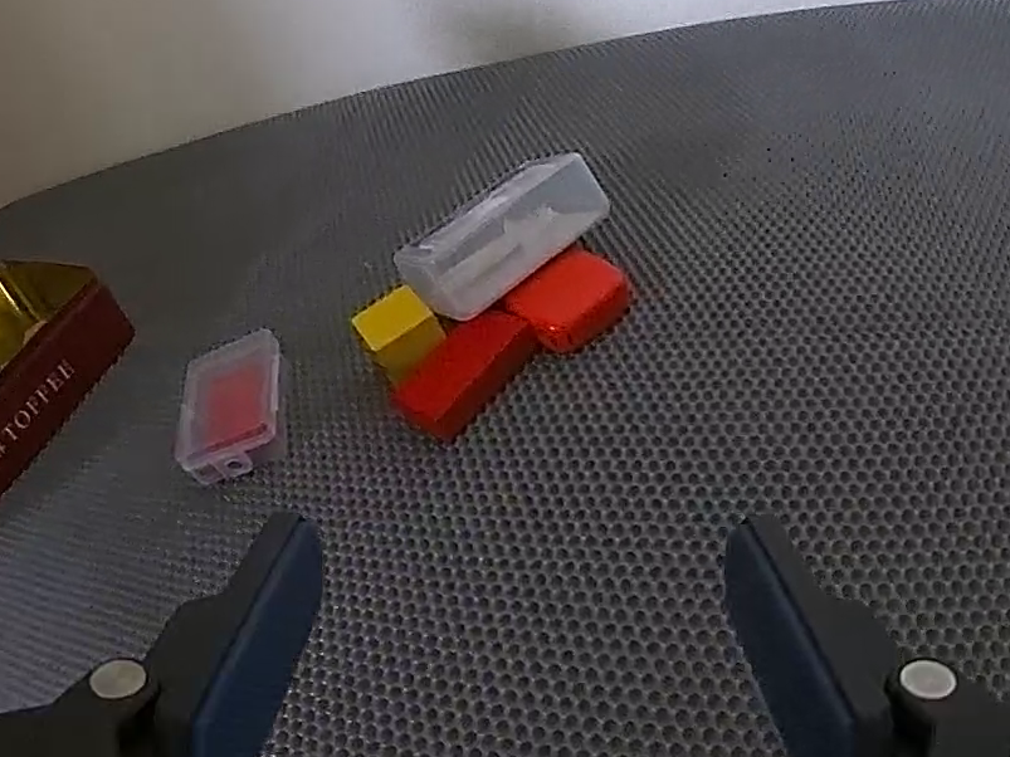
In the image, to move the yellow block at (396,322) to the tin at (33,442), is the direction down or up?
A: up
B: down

B

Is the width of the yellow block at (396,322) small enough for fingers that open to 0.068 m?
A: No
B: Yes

B

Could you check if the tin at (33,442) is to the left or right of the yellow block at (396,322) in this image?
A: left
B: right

A

